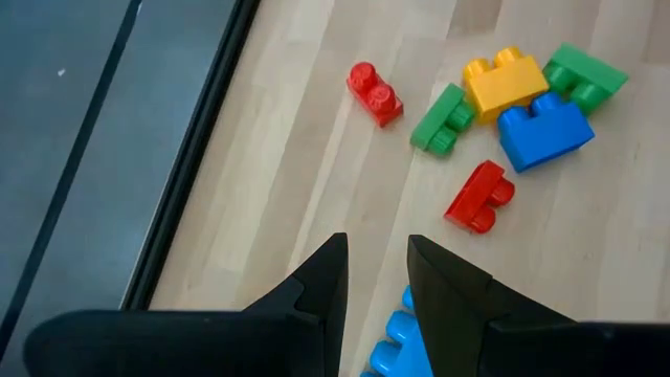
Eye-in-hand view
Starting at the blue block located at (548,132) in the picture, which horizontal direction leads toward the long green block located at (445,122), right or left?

Left

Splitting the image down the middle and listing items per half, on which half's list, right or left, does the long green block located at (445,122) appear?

Right

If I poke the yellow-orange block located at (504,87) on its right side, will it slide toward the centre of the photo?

Yes

